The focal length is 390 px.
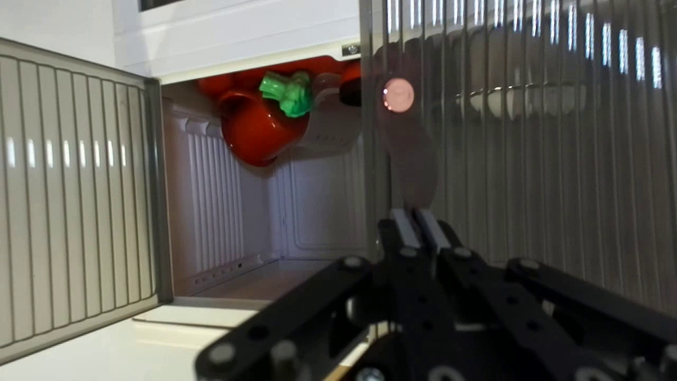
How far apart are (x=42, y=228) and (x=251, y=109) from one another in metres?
0.257

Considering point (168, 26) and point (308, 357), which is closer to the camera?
point (308, 357)

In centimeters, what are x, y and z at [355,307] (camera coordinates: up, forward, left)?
(-3.6, 12.1, -0.5)

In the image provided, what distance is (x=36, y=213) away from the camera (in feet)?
0.885

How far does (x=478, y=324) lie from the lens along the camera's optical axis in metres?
0.100

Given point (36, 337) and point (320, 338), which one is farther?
point (36, 337)

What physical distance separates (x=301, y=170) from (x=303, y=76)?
19.0 cm

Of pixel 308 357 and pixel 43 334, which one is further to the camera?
pixel 43 334

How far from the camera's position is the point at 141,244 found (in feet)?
1.128

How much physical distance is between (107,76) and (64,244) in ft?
0.454

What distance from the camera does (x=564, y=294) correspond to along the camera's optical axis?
0.108 m

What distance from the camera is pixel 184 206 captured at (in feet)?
1.442

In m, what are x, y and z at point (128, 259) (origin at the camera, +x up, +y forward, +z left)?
(-0.058, 0.332, 0.181)

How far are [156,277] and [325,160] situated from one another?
324 mm

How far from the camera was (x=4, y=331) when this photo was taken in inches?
9.80

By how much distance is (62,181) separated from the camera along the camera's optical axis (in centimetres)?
28.6

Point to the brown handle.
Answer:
(412, 158)

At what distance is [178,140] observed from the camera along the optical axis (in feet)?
1.414
